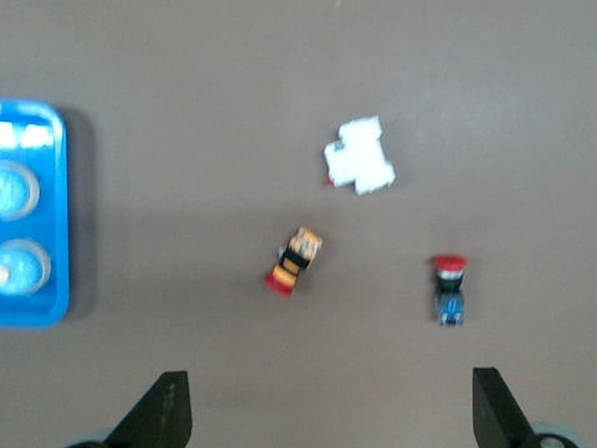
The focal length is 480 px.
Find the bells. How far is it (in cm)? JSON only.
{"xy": [3, 194], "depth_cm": 53.6}
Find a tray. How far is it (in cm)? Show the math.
Position in the image: (61, 226)
Endpoints: (16, 99), (16, 327)
Span in pixels = 327 - 99 = 228 px
Physical span: about 26.5 cm
Depth = focal length * physical span / span in pixels = 480 * 26.5 / 228 = 55.8 cm
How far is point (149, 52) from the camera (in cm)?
56.1
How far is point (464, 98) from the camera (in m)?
0.568
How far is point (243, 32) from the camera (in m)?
0.560
